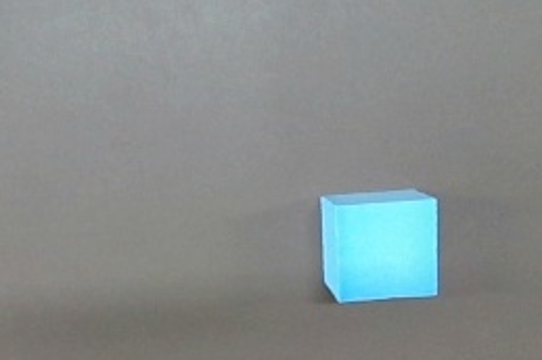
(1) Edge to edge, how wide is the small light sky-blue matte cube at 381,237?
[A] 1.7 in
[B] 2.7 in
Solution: [B]
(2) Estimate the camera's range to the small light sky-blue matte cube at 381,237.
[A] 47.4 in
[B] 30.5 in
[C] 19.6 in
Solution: [C]
